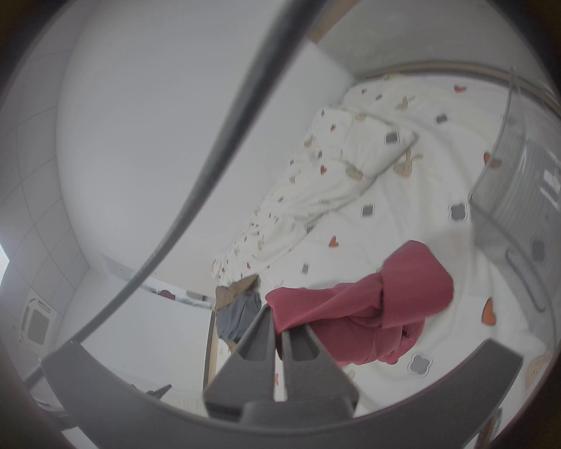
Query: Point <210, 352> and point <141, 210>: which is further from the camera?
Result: point <210, 352>
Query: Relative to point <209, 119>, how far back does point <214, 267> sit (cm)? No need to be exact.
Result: 62
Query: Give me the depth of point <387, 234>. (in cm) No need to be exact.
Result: 31
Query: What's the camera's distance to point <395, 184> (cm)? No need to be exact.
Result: 32
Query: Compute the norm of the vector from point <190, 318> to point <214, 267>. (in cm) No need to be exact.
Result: 227
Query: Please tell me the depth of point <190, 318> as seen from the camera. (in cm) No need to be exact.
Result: 257
